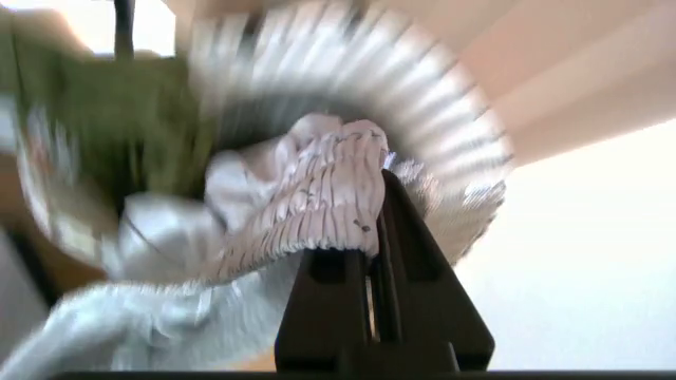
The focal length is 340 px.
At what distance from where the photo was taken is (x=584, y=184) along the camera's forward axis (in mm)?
670

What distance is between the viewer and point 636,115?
1.887 feet

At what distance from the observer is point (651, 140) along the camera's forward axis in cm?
57.2

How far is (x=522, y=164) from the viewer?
74.5 centimetres

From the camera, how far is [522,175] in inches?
29.59

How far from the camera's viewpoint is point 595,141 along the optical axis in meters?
0.630

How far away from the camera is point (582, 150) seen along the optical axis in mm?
650

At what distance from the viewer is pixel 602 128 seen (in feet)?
2.008
